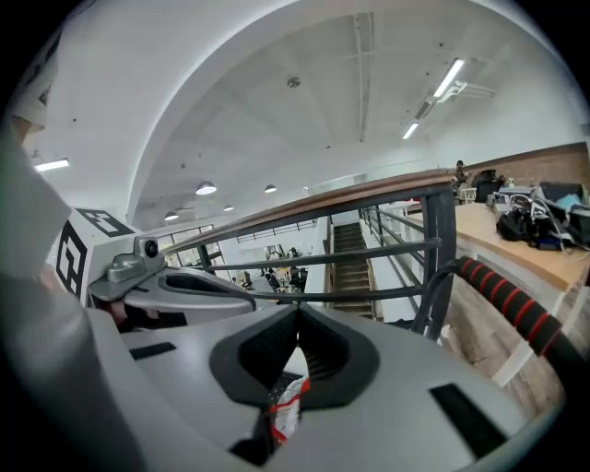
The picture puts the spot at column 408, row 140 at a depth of 4.2 m.
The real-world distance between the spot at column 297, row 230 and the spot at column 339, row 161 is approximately 4.4 m.
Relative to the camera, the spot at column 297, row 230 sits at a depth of 8.1 m.
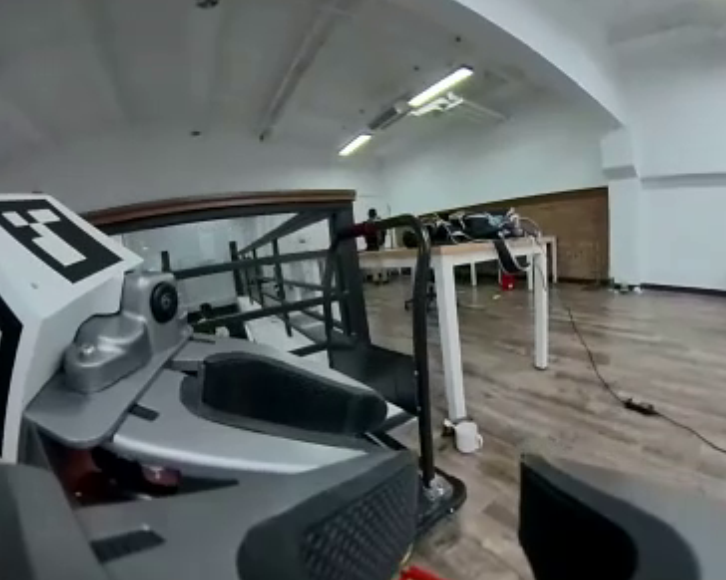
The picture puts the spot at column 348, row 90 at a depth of 4.8 m.
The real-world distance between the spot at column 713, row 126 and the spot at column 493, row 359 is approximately 3.8 m.
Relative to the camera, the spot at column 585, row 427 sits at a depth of 0.9 m.
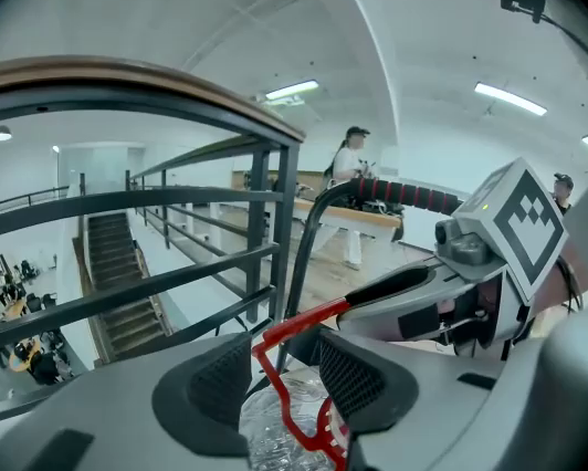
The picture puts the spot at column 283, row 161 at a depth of 0.5 m.
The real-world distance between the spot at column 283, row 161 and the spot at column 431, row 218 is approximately 4.1 m.
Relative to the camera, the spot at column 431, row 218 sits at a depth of 3.3 m.
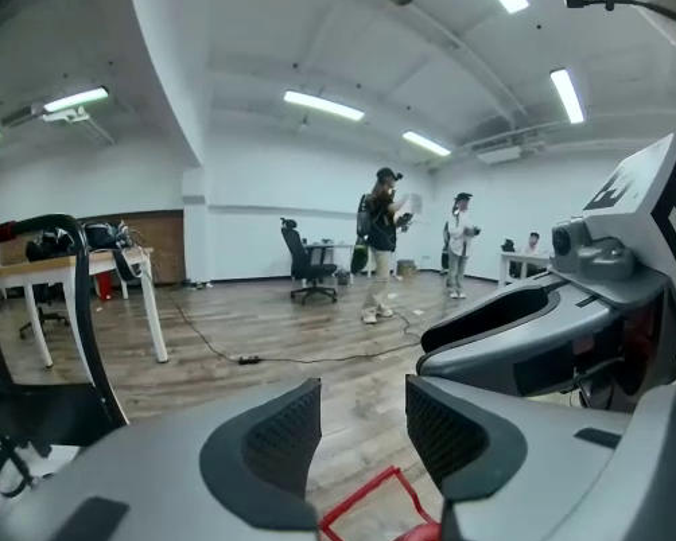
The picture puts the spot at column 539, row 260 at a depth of 1.2 m.
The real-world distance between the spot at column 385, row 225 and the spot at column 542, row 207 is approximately 3.8 m.
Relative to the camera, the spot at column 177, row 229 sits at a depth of 3.5 m.
